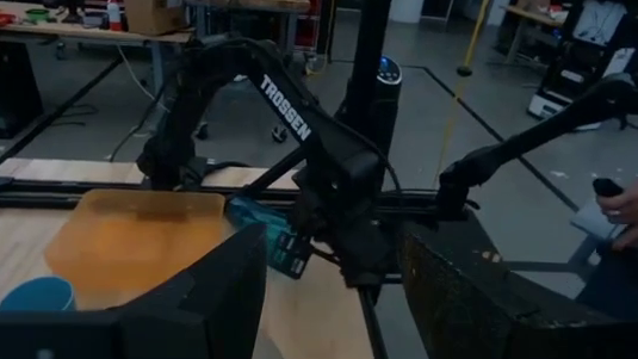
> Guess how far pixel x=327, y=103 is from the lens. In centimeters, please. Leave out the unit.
392.4
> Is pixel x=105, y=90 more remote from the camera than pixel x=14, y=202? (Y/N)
Y.
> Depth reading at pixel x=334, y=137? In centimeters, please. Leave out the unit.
46.0
